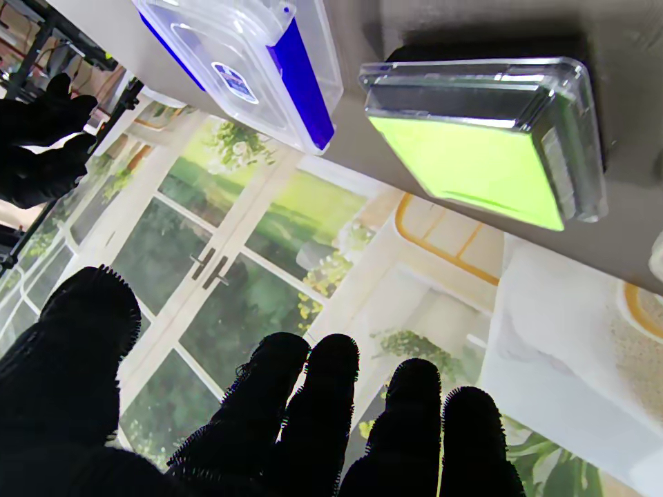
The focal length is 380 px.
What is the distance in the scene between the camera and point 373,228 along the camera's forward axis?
586 millimetres

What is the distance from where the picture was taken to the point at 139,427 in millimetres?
595

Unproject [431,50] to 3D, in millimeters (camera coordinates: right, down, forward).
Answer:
(71, -143, 291)

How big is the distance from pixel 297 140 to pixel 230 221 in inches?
13.56

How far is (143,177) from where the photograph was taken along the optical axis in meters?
0.851

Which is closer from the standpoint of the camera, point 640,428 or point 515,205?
point 515,205

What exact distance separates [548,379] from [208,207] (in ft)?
1.982

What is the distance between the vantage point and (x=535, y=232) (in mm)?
500

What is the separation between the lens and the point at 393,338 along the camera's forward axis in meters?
0.517

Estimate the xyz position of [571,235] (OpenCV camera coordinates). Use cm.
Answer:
(25.7, -1.4, 44.8)

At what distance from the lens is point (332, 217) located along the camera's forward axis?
61.4 cm

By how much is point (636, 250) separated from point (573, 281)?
0.093 m

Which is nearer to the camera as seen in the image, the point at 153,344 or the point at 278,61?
the point at 278,61

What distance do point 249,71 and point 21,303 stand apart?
983 millimetres

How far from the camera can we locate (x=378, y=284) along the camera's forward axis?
1.804 ft

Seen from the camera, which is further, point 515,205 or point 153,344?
point 153,344

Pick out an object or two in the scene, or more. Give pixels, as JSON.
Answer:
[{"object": "clear box", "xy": [255, 63]}]

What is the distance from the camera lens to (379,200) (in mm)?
604
